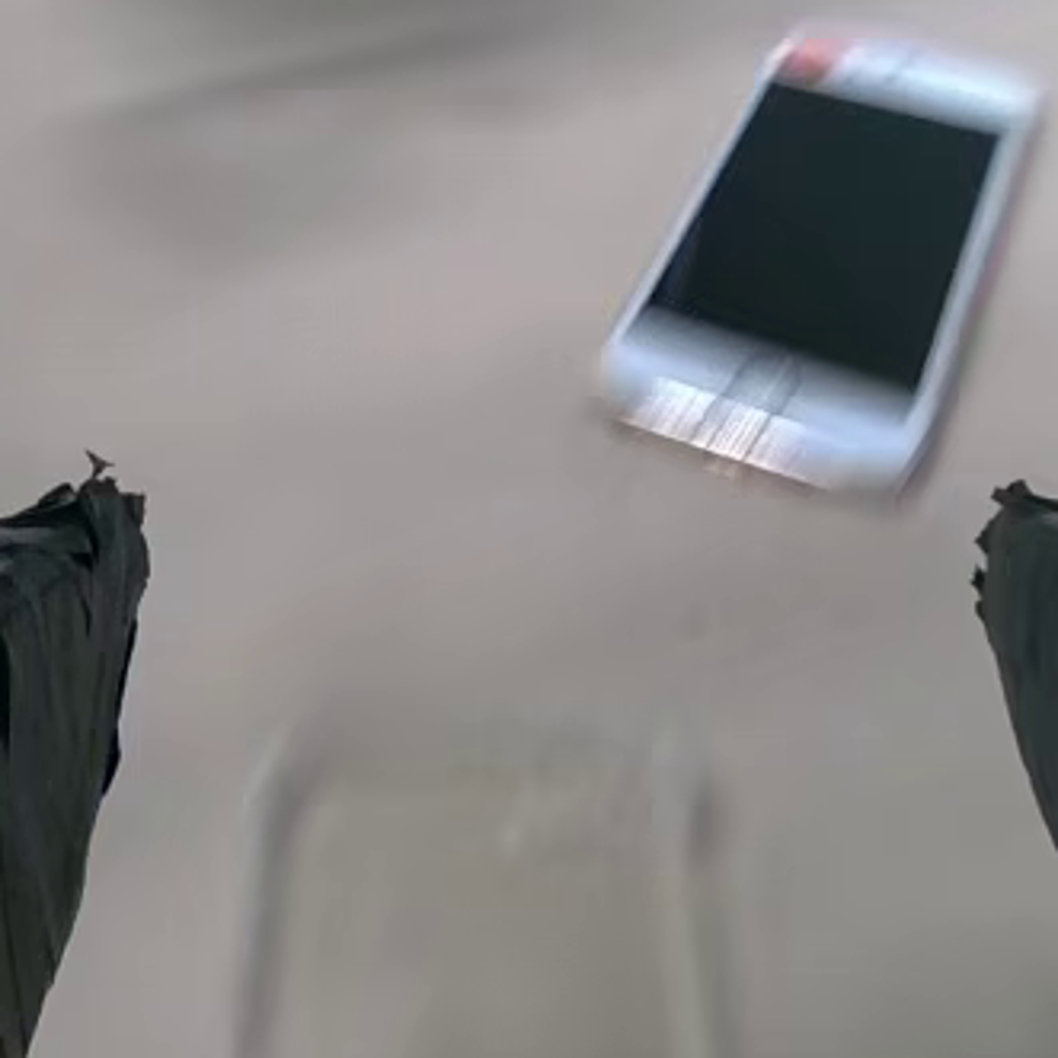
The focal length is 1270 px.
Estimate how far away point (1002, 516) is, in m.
0.098
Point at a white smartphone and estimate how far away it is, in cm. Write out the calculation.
Position in the image: (784, 343)
Endpoints: (692, 205), (976, 302)
Span in pixels = sqrt((976 - 692)^2 + (302 - 205)^2) = 300 px
Physical span ≈ 5.3 cm
Depth = focal length * physical span / span in pixels = 1270 * 5.3 / 300 = 22.4 cm
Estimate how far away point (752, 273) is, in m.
0.226
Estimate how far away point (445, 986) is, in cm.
15.5
